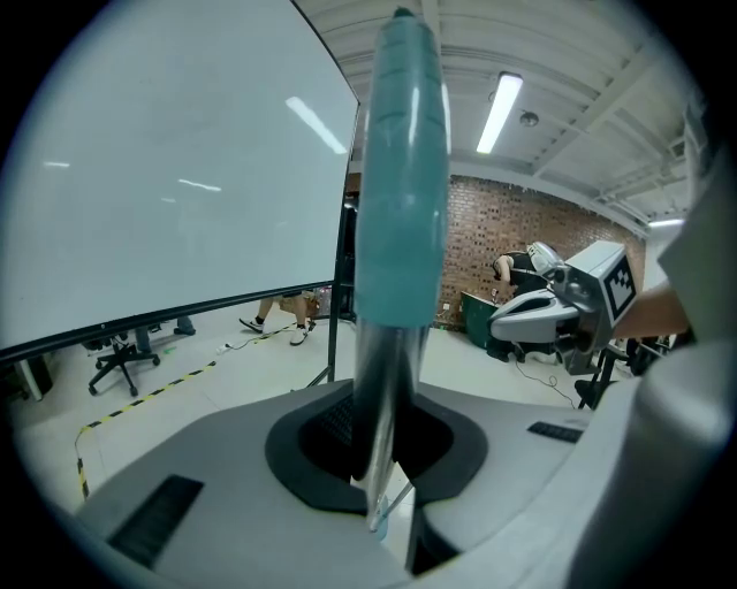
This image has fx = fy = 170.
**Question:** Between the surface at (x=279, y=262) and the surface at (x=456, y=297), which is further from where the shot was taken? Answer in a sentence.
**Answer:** It would be the surface at (x=456, y=297).

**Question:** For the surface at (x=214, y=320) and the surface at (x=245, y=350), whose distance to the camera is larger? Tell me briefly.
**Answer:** The surface at (x=214, y=320), by depth.

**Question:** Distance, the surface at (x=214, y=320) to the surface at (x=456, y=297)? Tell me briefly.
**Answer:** Best guess: 11.1ft.

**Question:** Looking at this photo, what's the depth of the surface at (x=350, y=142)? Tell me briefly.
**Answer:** 1.9ft.

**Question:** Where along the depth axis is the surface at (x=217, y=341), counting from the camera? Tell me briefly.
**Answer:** Close to 4.5ft.

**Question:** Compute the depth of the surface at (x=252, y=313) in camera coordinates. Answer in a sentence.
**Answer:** The surface at (x=252, y=313) sits about 7.4ft away.

